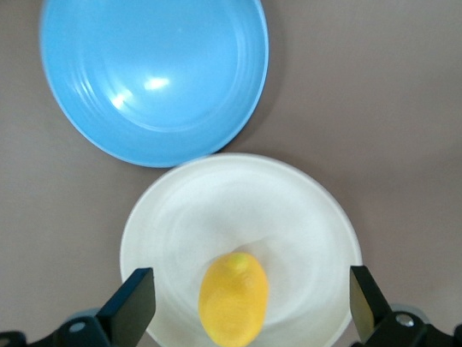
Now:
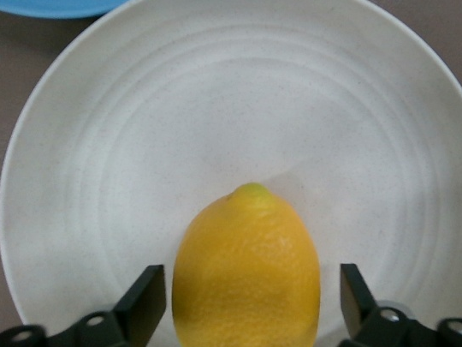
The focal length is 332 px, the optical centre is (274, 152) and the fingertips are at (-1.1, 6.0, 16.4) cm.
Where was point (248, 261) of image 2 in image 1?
[232, 292]
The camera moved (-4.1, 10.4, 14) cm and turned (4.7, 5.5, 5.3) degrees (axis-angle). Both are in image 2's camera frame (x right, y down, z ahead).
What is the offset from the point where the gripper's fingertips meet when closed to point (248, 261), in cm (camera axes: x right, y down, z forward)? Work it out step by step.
Same point in image 1: (232, 292)
Lens distortion: small
With the camera's turn undone = (232, 292) rotated by (-4.7, -5.5, -5.3) degrees = (212, 333)
Shift in y = 333 - 261 = 72 px
Pixels from centre = 333 - 152 = 181 px
Depth = (focal length · move down - pixels from centre · move ahead) / shift = (332 · 10.4 - 181 · 14) / 72 = (3452.8 - 2534) / 72 = 918.8 / 72 = 12.8 cm
Right of the camera = (x - centre x) · depth / focal length = (248 - 274) · 12.8 / 332 = -1.0 cm
Down from the camera = (y - centre y) · depth / focal length = (261 - 152) · 12.8 / 332 = 4.2 cm
Offset = (right, down, depth) - fingertips = (-1.0, 4.2, 12.8) - (-1.1, 6.0, 16.4) = (0.1, -1.8, -3.6) cm
Would the fingertips close on that exact spot? no
